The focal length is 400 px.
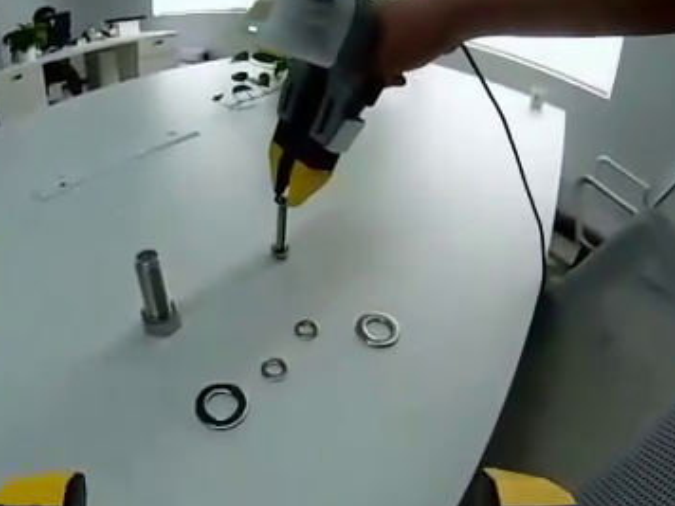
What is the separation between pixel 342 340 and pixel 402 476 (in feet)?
0.38

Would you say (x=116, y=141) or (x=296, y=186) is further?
(x=116, y=141)

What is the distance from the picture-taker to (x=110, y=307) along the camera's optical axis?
0.948ft

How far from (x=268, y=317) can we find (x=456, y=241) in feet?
0.80

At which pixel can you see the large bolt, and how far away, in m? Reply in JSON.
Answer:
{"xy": [154, 290], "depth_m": 0.257}

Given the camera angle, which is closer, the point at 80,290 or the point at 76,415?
the point at 76,415

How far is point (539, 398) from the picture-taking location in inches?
11.03

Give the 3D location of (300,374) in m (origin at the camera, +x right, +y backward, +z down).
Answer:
(-0.024, -0.267, 0.083)

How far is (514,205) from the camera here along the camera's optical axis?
1.854 feet

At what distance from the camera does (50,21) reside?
2167mm

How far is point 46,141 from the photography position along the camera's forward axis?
2.020ft

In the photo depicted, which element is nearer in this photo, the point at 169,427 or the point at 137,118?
the point at 169,427

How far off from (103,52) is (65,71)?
32.9 cm

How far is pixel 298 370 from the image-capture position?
0.882 feet

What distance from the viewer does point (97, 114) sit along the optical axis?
0.74m

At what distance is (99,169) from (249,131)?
263 mm

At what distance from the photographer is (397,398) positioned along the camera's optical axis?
0.26 m

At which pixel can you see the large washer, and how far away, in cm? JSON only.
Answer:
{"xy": [222, 402], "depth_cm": 23.7}

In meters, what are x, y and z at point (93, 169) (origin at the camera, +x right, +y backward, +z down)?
(-0.351, -0.505, -0.135)
